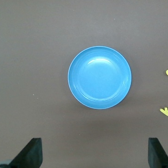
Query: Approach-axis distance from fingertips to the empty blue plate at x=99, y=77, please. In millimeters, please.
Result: 418 millimeters
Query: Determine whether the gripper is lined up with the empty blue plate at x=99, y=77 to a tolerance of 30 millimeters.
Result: Yes
